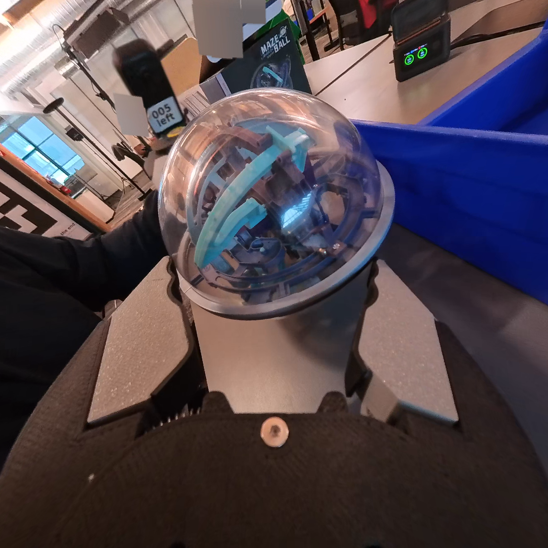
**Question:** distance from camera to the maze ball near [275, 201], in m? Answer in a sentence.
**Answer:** From where the picture was taken, the maze ball near [275, 201] is about 0.110 m away.

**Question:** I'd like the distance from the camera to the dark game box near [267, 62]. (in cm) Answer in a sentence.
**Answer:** The dark game box near [267, 62] is at a depth of 44.2 cm.

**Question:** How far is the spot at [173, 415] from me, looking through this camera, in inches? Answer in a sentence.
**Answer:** The spot at [173, 415] has a depth from the camera of 2.6 in.

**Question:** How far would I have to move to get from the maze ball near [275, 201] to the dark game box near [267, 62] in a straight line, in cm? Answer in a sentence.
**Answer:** The maze ball near [275, 201] and the dark game box near [267, 62] sit about 49.9 cm from each other.

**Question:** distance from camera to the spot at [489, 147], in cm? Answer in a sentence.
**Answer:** The z-distance from the camera to the spot at [489, 147] is 9.1 cm.

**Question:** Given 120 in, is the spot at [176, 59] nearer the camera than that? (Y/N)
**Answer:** Y.

